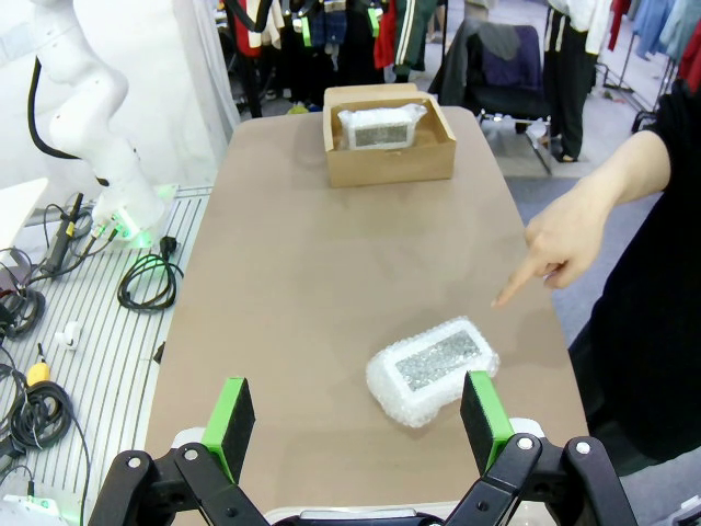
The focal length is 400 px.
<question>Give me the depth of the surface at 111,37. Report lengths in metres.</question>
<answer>1.378 metres</answer>
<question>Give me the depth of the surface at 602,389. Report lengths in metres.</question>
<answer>0.585 metres</answer>
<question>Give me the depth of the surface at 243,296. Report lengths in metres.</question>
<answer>0.609 metres</answer>
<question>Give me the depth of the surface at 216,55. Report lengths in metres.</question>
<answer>1.901 metres</answer>
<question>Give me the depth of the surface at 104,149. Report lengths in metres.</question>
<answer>0.702 metres</answer>
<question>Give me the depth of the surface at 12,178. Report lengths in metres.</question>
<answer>1.845 metres</answer>
